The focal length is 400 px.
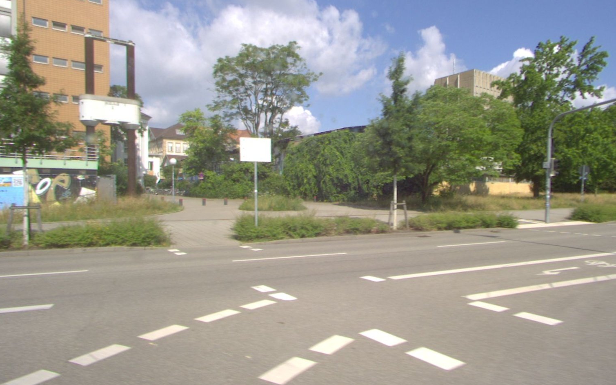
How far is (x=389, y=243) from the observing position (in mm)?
12823

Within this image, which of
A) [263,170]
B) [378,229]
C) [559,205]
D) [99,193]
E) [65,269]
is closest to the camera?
[65,269]

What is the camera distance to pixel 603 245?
11.5 meters

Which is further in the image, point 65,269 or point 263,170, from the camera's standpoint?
point 263,170

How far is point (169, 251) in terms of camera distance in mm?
11452

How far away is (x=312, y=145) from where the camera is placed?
122 ft

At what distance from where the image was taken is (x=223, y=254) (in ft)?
35.7

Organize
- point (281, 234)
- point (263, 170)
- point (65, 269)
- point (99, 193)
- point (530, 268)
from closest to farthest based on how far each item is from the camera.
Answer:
point (530, 268) < point (65, 269) < point (281, 234) < point (99, 193) < point (263, 170)

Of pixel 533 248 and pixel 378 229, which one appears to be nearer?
pixel 533 248

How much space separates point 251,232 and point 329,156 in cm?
2103

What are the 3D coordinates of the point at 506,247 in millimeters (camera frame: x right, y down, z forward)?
(5970, 1582, 11602)

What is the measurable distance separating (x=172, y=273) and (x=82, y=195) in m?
15.9

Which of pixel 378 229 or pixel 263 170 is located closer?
pixel 378 229

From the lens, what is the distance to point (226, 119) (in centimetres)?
4691

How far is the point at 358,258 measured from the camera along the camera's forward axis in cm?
969

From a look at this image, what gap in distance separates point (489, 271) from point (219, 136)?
148ft

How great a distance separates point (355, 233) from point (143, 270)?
26.4 feet

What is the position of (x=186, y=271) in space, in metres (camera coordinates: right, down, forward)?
(-2.45, 1.55, 8.34)

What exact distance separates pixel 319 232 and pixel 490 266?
7059 mm

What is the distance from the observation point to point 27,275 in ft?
26.9

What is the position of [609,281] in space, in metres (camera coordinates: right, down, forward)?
(5.34, 1.51, 6.70)

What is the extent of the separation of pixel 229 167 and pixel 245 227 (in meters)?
33.4

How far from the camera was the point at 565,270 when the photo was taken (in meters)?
7.85
